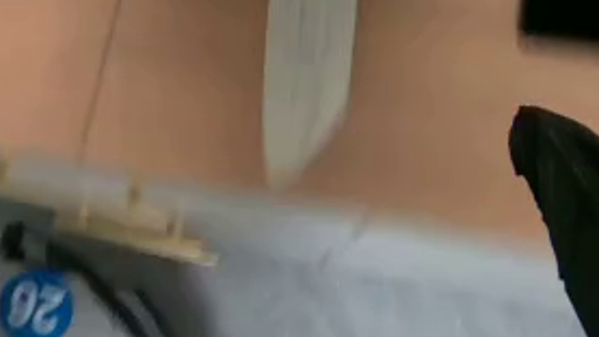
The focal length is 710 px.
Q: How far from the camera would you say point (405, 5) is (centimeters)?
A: It's about 37.3 centimeters away.
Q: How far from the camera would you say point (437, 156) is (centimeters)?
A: It's about 35.8 centimeters away.
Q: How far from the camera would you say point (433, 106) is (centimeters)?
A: It's about 36.2 centimeters away.
